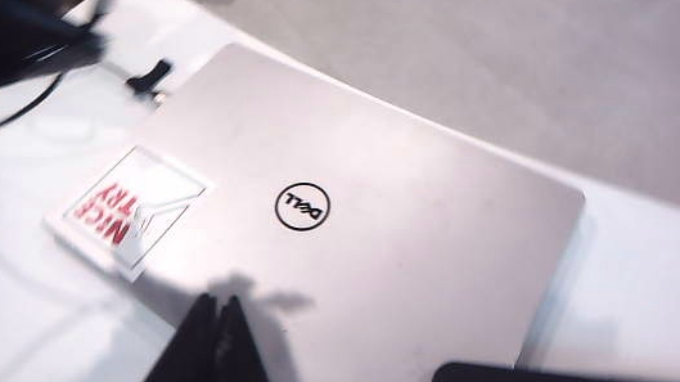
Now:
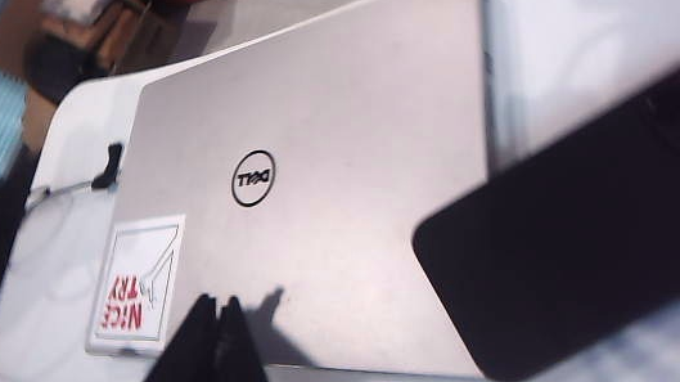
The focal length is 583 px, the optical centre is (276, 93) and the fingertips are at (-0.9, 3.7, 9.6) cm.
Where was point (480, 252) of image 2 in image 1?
out of view
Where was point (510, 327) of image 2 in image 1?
out of view
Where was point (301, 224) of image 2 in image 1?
[331, 278]
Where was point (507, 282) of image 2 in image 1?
out of view
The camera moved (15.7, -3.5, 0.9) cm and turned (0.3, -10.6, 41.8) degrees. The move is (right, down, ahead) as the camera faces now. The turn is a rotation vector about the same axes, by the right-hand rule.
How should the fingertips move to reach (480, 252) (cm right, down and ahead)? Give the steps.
In image 1: out of view, so can't triangulate
Estimated depth ≈ 26.8 cm
Right of the camera = (x - centre x) * depth / focal length = (480 - 276) * 26.8 / 583 = 9.4 cm
Down from the camera = (y - centre y) * depth / focal length = (252 - 93) * 26.8 / 583 = 7.3 cm
Offset = (right, down, depth) - fingertips = (9.4, 7.3, 26.8) - (-0.9, 3.7, 9.6) = (10.3, 3.6, 17.2) cm
Between the fingers? no
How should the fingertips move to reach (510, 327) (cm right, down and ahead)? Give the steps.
In image 1: out of view, so can't triangulate
Estimated depth ≈ 24.8 cm
Right of the camera = (x - centre x) * depth / focal length = (510 - 276) * 24.8 / 583 = 10.0 cm
Down from the camera = (y - centre y) * depth / focal length = (327 - 93) * 24.8 / 583 = 10.0 cm
Offset = (right, down, depth) - fingertips = (10.0, 10.0, 24.8) - (-0.9, 3.7, 9.6) = (10.9, 6.3, 15.2) cm
Between the fingers? no
